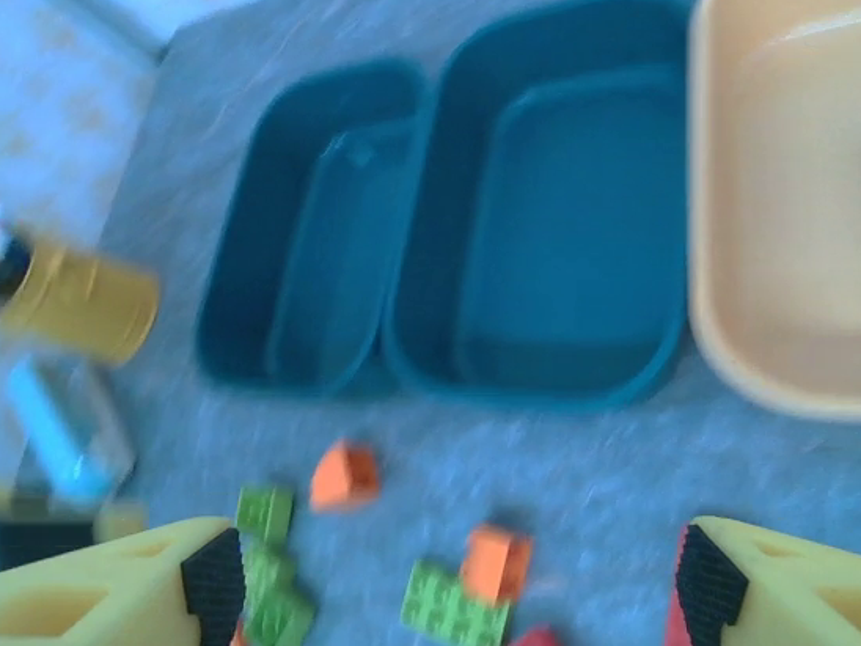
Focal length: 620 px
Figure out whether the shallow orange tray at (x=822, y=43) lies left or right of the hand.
right
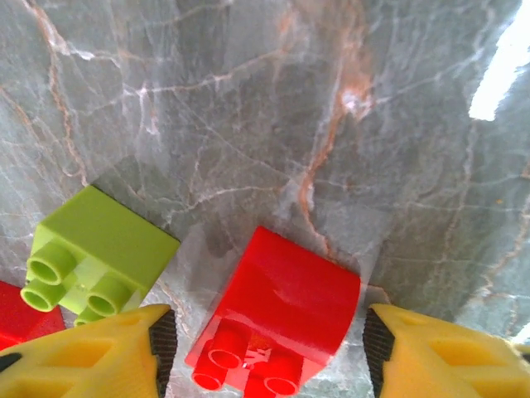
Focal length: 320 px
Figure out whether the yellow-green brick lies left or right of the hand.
left
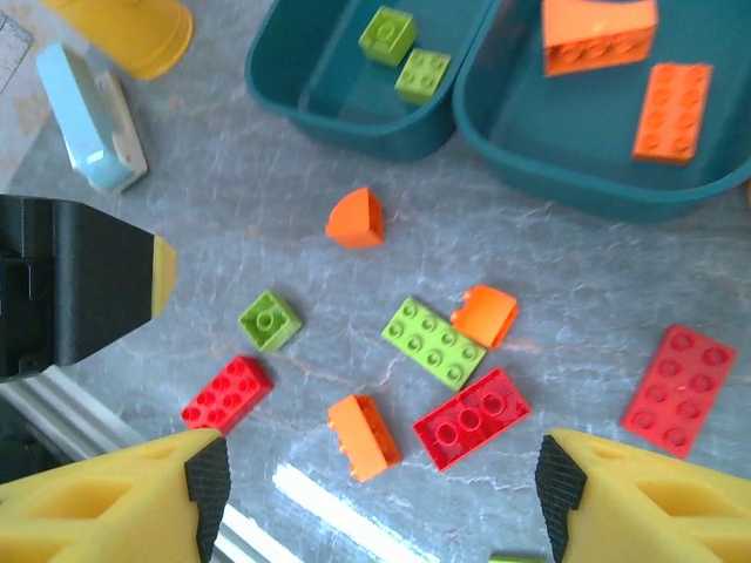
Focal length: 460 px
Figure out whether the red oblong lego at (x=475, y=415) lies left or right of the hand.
right
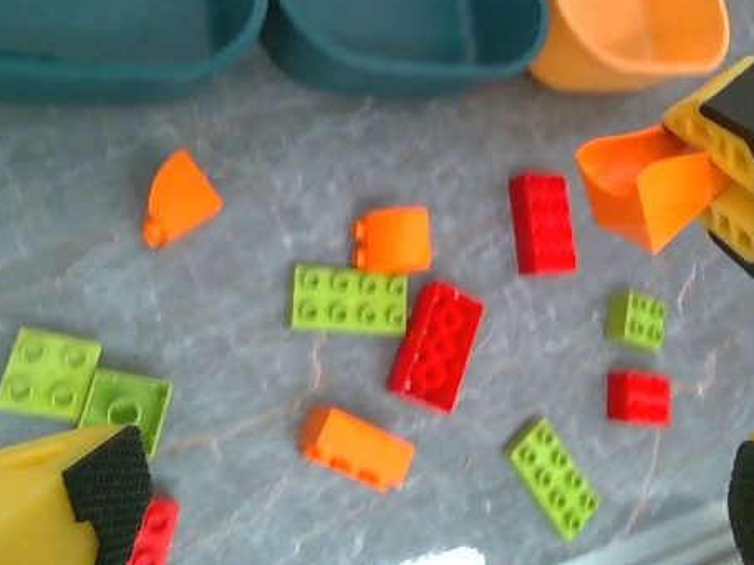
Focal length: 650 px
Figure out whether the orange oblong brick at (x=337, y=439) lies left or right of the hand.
left
